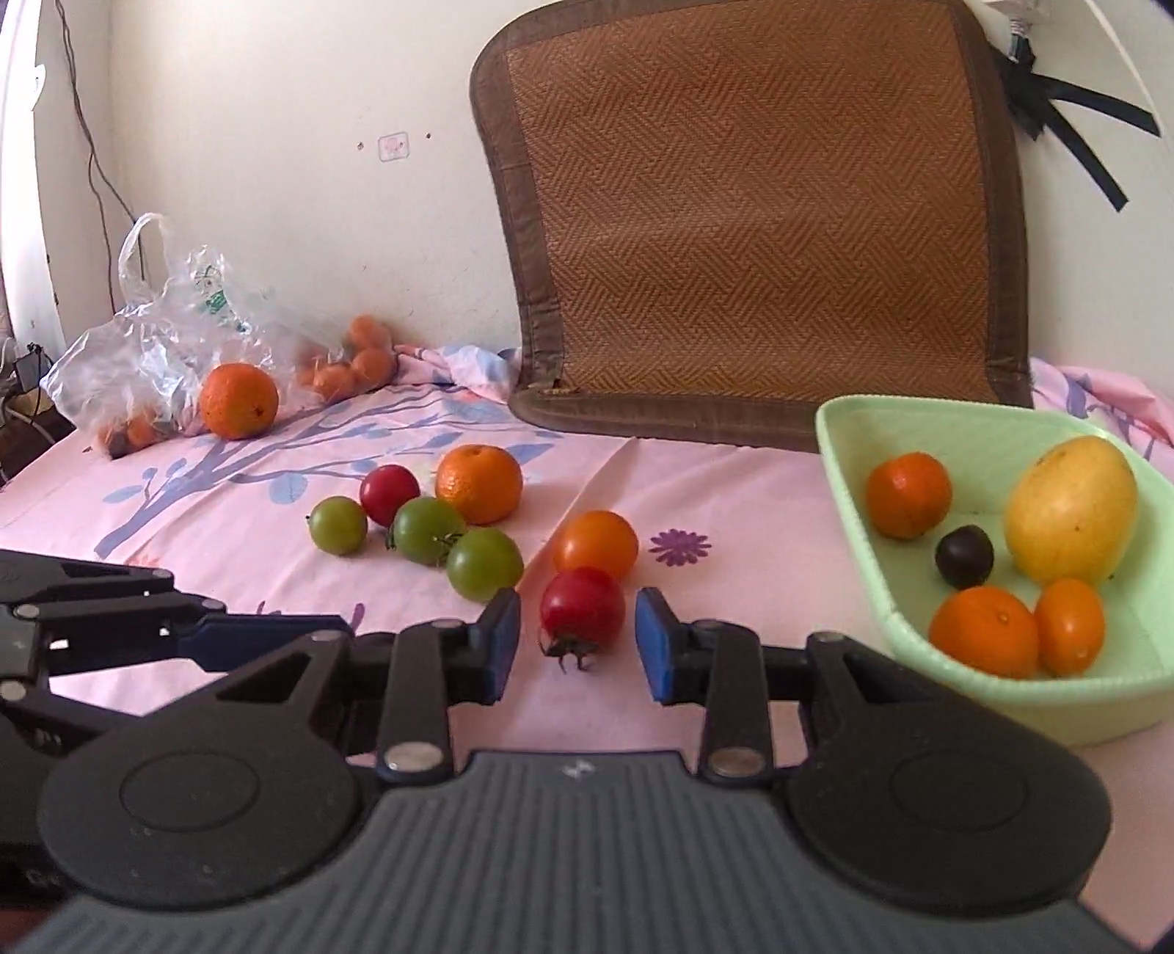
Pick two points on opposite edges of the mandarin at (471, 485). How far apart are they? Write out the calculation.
True size ≈ 4.1 cm
Opposite edges: (434, 485), (523, 485)
Size in pixels = 523 − 434 = 89 px
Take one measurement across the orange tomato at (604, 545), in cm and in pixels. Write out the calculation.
True size ≈ 3.0 cm
Opposite edges: (560, 537), (638, 551)
Size in pixels = √((638 − 560)² + (551 − 537)²) = 79 px
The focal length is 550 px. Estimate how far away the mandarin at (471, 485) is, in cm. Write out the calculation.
Depth = focal length × true size / size in pixels = 550 × 4.1 / 89 = 25.3 cm
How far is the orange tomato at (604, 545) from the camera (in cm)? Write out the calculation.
Depth = focal length × true size / size in pixels = 550 × 3.0 / 79 = 20.9 cm
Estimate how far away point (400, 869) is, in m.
0.04
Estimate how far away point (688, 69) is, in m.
0.29
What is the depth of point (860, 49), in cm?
23.8
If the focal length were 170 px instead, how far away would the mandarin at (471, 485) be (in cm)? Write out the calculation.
Depth = focal length × true size / size in pixels = 170 × 4.1 / 89 = 7.8 cm
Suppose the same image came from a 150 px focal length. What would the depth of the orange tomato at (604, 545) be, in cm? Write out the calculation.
Depth = focal length × true size / size in pixels = 150 × 3.0 / 79 = 5.7 cm
